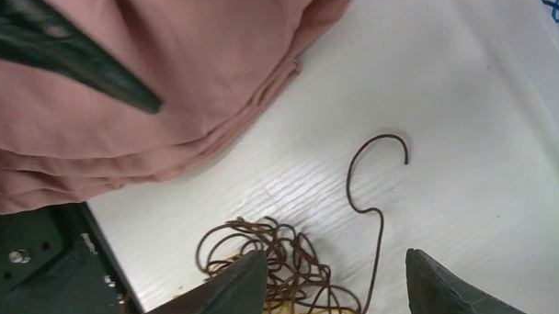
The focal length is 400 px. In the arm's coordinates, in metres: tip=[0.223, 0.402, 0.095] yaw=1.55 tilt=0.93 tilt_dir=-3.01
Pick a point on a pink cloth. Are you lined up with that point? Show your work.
Pink cloth: at (51, 143)
Spot straight below the gripper: (366, 243)
Offset right in the image ≈ -0.203 m
Offset up in the image ≈ 0.065 m
Image right, in the arm's axes = (cos(yaw), sin(yaw)) = (cos(1.55), sin(1.55)) = (0.021, 1.000)
Image up, in the arm's axes = (-sin(yaw), cos(yaw)) = (-1.000, 0.021)
Move = offset right · image right + offset up · image up = -0.203 · (0.021, 1.000) + 0.065 · (-1.000, 0.021) = (-0.069, -0.202) m
Goal = tip + move = (0.223, 0.402) + (-0.069, -0.202) = (0.154, 0.200) m
Length of the move = √((-0.069)² + (-0.202)²) = 0.213 m
Lined up (within 0.02 m)? 0.213 ≥ 0.02, so no
